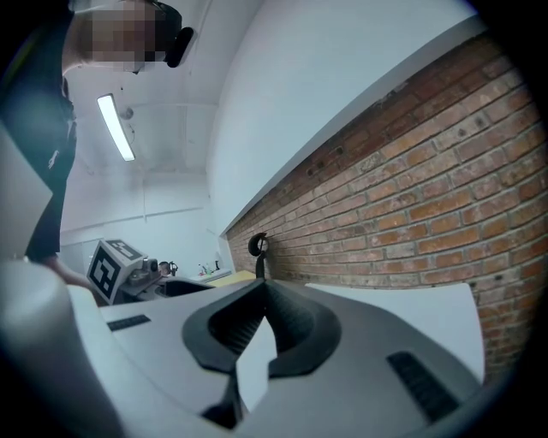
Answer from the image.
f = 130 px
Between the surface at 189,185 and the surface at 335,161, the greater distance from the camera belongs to the surface at 189,185.
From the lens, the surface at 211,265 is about 2.1 m away.
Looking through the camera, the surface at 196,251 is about 2.1 m away.
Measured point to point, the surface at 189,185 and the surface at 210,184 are 0.5 m apart.
